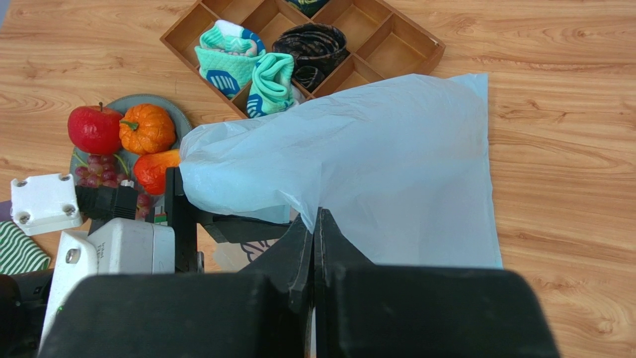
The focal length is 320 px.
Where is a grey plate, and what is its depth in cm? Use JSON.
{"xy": [173, 112], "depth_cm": 50.7}
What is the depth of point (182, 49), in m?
0.538
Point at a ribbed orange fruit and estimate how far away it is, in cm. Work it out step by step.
Location: (148, 128)
Opposite edges: (119, 134), (174, 124)
Apparent size = sqrt((174 - 119)^2 + (134 - 124)^2) = 56 px
Real size ≈ 7.9 cm
Depth = focal length * real size / apparent size = 320 * 7.9 / 56 = 45.1 cm
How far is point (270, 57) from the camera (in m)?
0.415
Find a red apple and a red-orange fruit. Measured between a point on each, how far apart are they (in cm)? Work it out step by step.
Red apple: pixel (95, 128), depth ≈ 46.3 cm
Red-orange fruit: pixel (153, 168), depth ≈ 44.7 cm
Difference in the image plane ≈ 11.0 cm
Depth difference = 46.3 - 44.7 = 1.6 cm
Distance = sqrt(difference in the image plane^2 + depth difference^2) = sqrt(11.0^2 + 1.6^2) = 11.1 cm
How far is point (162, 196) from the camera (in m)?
0.490
